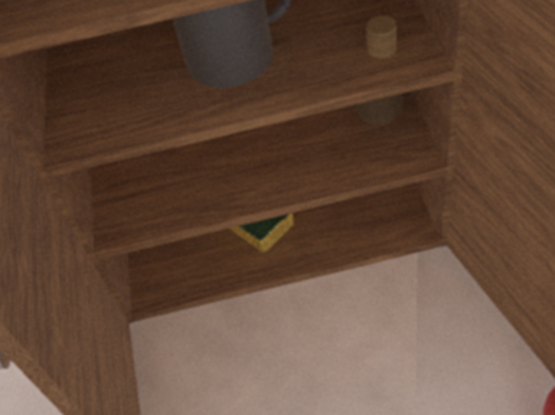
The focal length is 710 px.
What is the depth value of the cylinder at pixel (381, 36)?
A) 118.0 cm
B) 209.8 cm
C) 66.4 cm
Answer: C) 66.4 cm
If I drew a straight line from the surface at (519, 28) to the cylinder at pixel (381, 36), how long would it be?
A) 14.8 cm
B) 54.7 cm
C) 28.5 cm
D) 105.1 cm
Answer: A) 14.8 cm
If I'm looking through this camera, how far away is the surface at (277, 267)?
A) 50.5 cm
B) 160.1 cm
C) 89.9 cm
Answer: C) 89.9 cm
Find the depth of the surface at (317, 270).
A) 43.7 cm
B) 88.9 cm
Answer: B) 88.9 cm
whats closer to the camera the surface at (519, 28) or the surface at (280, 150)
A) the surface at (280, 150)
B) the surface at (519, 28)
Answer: B) the surface at (519, 28)
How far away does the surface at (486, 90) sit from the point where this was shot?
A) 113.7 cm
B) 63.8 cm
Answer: B) 63.8 cm
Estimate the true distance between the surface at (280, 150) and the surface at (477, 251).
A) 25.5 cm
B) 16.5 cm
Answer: A) 25.5 cm
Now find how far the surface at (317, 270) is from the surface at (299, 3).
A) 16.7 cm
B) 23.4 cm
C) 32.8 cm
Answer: C) 32.8 cm
